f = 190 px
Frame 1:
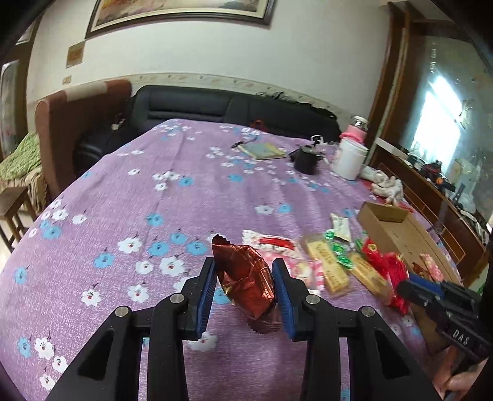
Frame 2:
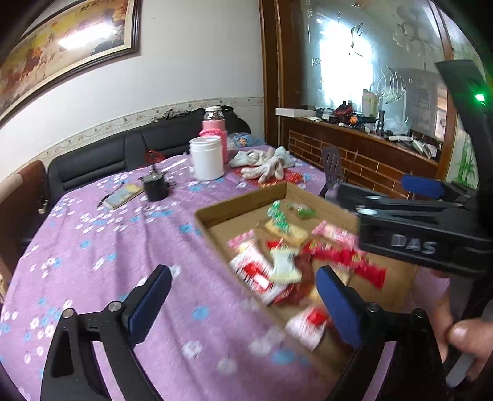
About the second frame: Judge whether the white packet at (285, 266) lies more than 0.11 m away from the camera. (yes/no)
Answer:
yes
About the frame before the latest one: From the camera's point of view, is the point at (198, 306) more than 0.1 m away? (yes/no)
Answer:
no
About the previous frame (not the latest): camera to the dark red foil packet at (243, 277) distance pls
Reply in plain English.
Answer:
Along the camera's viewing axis, the dark red foil packet at (243, 277) is 0.099 m out.
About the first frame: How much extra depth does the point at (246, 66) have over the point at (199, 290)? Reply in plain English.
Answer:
The range offset of the point at (246, 66) beyond the point at (199, 290) is 1.180 m.
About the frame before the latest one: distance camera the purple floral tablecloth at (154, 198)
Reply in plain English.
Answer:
The camera's distance to the purple floral tablecloth at (154, 198) comes out to 0.246 m.
